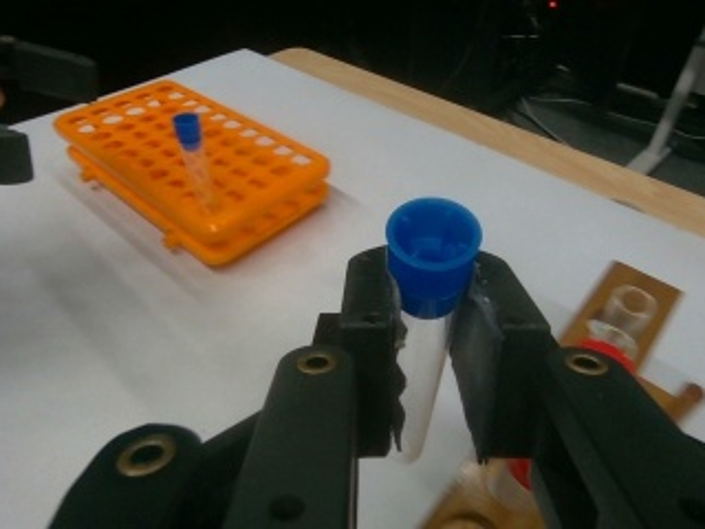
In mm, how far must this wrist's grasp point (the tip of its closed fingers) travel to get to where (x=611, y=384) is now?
54

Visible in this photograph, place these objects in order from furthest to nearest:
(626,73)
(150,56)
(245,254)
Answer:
(626,73)
(150,56)
(245,254)

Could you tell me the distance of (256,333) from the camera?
0.32m

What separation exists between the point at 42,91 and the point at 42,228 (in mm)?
161

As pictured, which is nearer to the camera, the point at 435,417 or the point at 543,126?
the point at 435,417

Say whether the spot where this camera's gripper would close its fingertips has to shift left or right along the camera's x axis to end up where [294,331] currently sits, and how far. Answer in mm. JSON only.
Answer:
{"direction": "left", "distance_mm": 53}

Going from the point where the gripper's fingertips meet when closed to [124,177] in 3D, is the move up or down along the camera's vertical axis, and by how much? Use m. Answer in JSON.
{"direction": "up", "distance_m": 0.074}

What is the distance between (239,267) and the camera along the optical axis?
1.212 feet

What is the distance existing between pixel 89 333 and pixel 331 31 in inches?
61.54

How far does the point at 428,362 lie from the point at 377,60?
175.6 centimetres

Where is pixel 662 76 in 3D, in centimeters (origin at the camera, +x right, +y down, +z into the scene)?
(120.9, -73.6, 179.9)

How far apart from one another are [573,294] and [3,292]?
41.3cm

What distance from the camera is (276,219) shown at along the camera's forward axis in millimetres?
379

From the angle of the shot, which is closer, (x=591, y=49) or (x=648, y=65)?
(x=591, y=49)

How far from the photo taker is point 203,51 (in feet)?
4.13

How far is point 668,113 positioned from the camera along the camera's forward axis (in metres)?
1.47

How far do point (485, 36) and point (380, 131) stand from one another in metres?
1.24

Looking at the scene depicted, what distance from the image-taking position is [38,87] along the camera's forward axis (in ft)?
0.93

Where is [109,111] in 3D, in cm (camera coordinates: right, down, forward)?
(-22.9, -14.4, 46.1)

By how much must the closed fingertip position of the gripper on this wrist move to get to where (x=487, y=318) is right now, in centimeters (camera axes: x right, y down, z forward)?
(0.7, 0.2, -3.6)

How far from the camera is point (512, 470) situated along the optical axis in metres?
0.12

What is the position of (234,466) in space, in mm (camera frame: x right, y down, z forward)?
(-15, 26, 62)

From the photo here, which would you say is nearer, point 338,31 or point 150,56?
point 150,56

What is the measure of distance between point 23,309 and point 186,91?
25.9cm

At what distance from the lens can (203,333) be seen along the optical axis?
1.066 ft

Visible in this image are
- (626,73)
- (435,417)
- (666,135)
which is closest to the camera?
(435,417)

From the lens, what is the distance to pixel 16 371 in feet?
1.01
